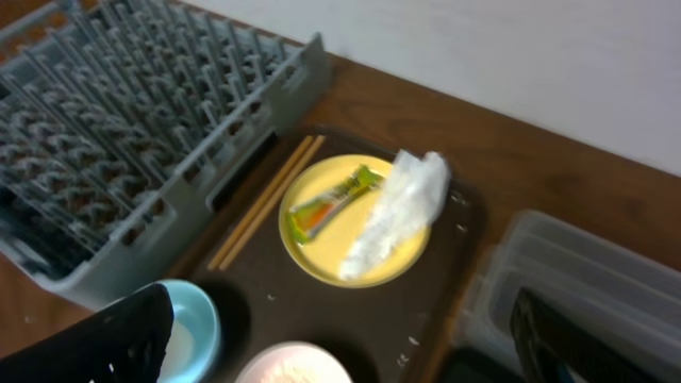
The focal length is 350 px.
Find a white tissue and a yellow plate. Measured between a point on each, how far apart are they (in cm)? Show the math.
White tissue: pixel (408, 207), depth ≈ 42.8 cm
Yellow plate: pixel (317, 255), depth ≈ 42.9 cm
Difference in the image plane ≈ 12.7 cm
Depth difference = 42.9 − 42.8 = 0.1 cm
Distance = √(difference in the image plane² + depth difference²) = √(12.7² + 0.1²) = 12.7 cm
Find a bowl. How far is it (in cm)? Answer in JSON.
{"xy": [299, 356], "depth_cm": 34.0}
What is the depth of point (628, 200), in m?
0.447
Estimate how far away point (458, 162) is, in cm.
49.6
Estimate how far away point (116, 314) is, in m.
0.074
